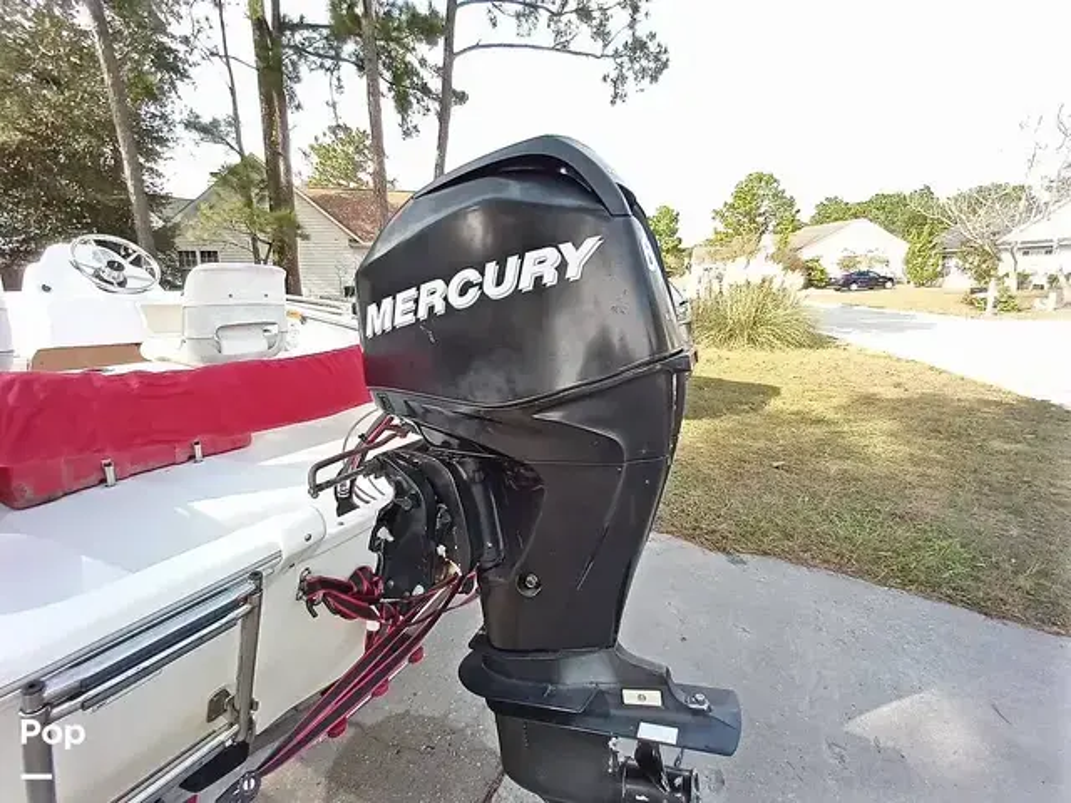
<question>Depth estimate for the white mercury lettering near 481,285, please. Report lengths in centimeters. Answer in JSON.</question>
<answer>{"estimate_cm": 127.0}</answer>
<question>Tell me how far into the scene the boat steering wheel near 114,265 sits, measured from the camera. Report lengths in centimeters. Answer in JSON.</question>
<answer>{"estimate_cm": 261.1}</answer>
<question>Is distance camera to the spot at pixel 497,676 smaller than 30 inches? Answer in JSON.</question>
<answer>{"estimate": false}</answer>
